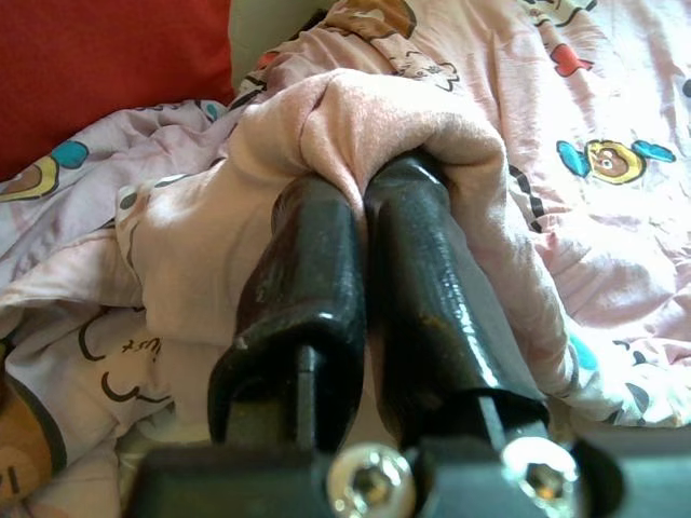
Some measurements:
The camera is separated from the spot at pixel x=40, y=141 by 17.8in.
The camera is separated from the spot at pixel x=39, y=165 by 17.3in.
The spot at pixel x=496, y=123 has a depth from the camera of 20.8in.
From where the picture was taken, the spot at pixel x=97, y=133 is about 19.4in away.
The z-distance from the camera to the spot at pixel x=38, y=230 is 15.3in.
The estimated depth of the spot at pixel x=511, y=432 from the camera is 3.0in.
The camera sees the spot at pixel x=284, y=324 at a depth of 3.1in.
